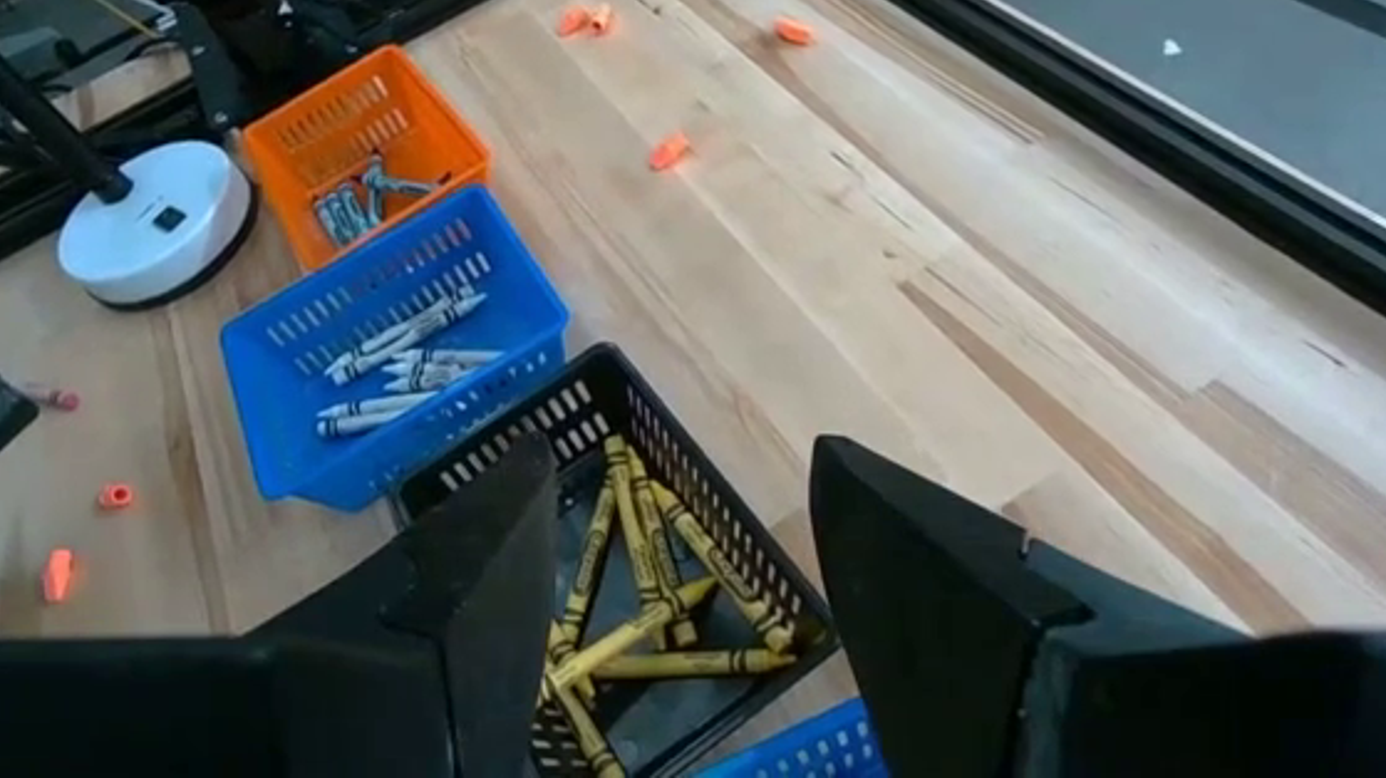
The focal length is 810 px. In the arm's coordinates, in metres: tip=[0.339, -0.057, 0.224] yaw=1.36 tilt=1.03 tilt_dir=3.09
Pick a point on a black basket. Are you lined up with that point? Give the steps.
Black basket: at (668, 719)
Spot straight below the gripper: (802, 731)
Error right in the picture ≈ -0.053 m
Error up in the picture ≈ 0.016 m
Picture right, in the arm's axes = (cos(yaw), sin(yaw)) = (cos(1.36), sin(1.36)) = (0.209, 0.978)
Picture up, in the arm's axes = (-sin(yaw), cos(yaw)) = (-0.978, 0.209)
Move = error right × picture right + error up × picture up = -0.053 × (0.209, 0.978) + 0.016 × (-0.978, 0.209) = (-0.027, -0.048) m
Goal = tip + move = (0.339, -0.057) + (-0.027, -0.048) = (0.312, -0.105) m
Length of the move = √((-0.027)² + (-0.048)²) = 0.055 m
Lined up (within 0.02 m)? 0.055 ≥ 0.02, so no
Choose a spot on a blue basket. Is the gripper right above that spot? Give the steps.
Blue basket: at (452, 246)
Spot straight below the gripper: (802, 731)
Error right in the picture ≈ -0.153 m
Error up in the picture ≈ 0.246 m
Picture right, in the arm's axes = (cos(yaw), sin(yaw)) = (cos(1.36), sin(1.36)) = (0.209, 0.978)
Picture up, in the arm's axes = (-sin(yaw), cos(yaw)) = (-0.978, 0.209)
Move = error right × picture right + error up × picture up = -0.153 × (0.209, 0.978) + 0.246 × (-0.978, 0.209) = (-0.273, -0.098) m
Goal = tip + move = (0.339, -0.057) + (-0.273, -0.098) = (0.066, -0.155) m
Length of the move = √((-0.273)² + (-0.098)²) = 0.290 m
Lined up (within 0.02 m)? 0.290 ≥ 0.02, so no
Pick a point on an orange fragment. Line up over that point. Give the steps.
Orange fragment: at (673, 147)
Spot straight below the gripper: (802, 731)
Error right in the picture ≈ -0.035 m
Error up in the picture ≈ 0.326 m
Picture right, in the arm's axes = (cos(yaw), sin(yaw)) = (cos(1.36), sin(1.36)) = (0.209, 0.978)
Picture up, in the arm's axes = (-sin(yaw), cos(yaw)) = (-0.978, 0.209)
Move = error right × picture right + error up × picture up = -0.035 × (0.209, 0.978) + 0.326 × (-0.978, 0.209) = (-0.326, 0.034) m
Goal = tip + move = (0.339, -0.057) + (-0.326, 0.034) = (0.013, -0.023) m
Length of the move = √((-0.326)² + 0.034²) = 0.328 m
Lined up before the move (within 0.02 m)? 0.328 ≥ 0.02, so no
